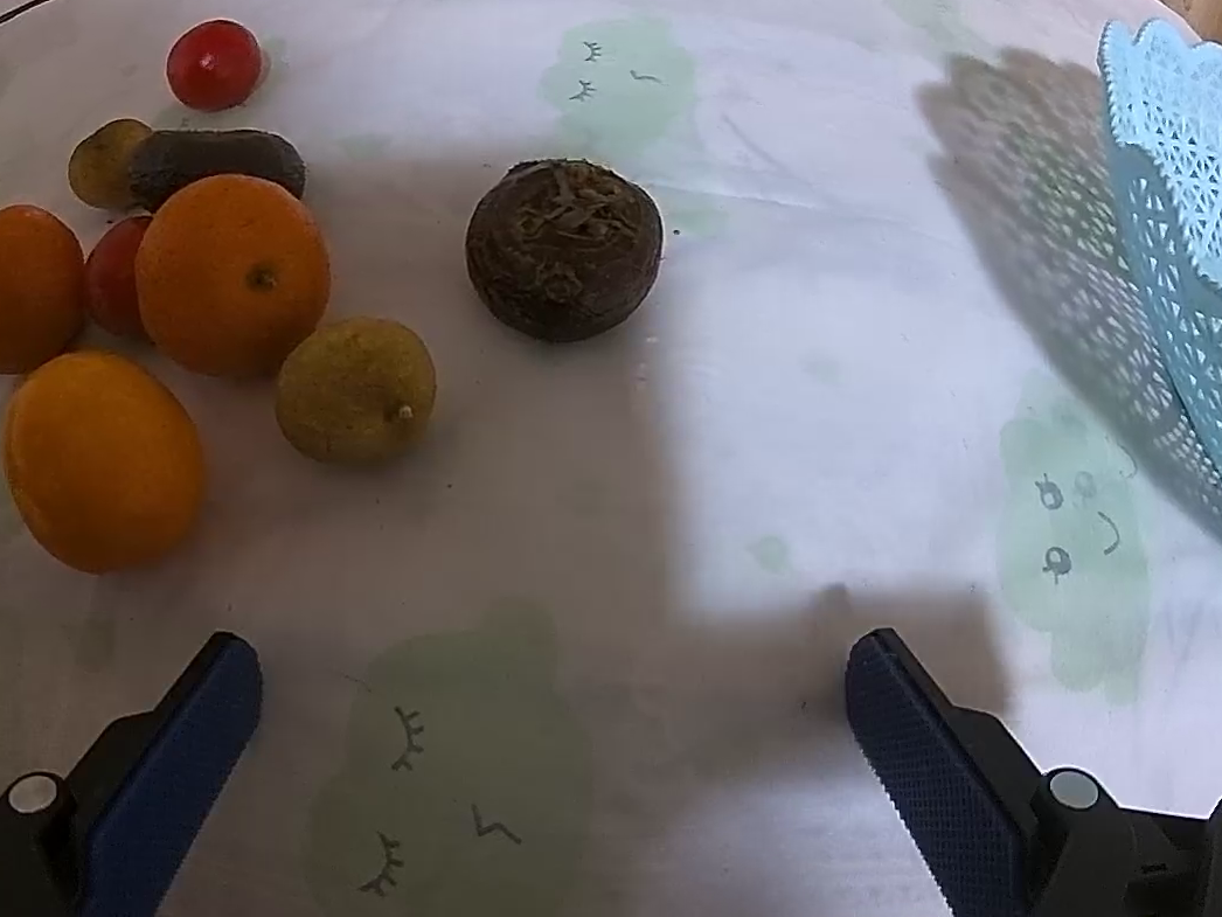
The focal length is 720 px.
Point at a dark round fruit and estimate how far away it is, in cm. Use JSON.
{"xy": [564, 251], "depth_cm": 12.9}
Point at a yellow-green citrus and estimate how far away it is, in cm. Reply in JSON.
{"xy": [355, 390], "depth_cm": 11.5}
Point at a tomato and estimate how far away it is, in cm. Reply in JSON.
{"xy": [213, 64], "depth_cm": 17.3}
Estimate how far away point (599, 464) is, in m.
0.129
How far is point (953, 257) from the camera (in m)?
0.154
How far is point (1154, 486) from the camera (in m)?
0.124
